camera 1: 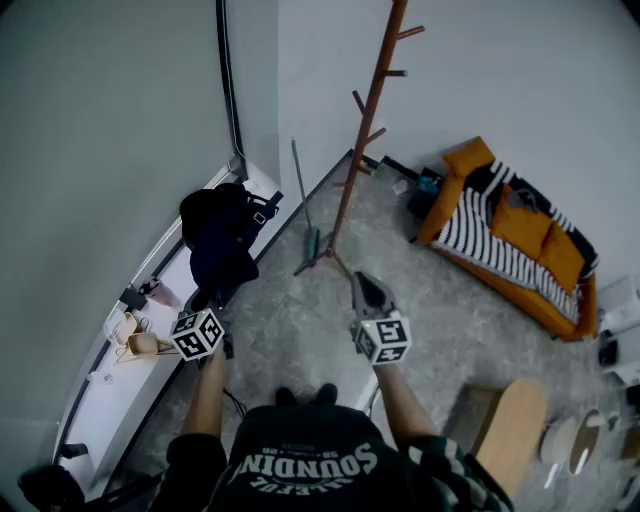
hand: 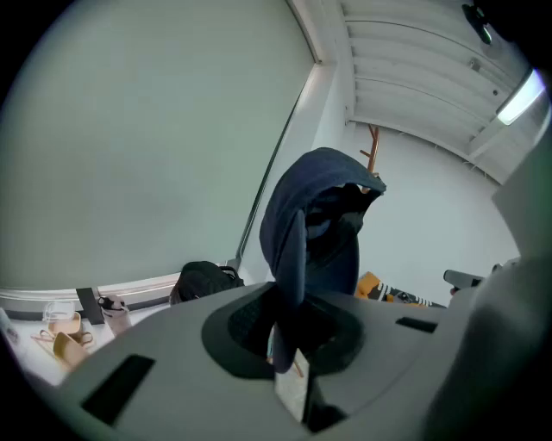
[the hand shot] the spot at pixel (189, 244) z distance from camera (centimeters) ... 56.5
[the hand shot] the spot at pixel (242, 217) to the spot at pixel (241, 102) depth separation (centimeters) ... 33.7
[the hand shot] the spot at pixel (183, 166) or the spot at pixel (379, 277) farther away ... spot at pixel (379, 277)
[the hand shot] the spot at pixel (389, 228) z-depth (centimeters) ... 124.9
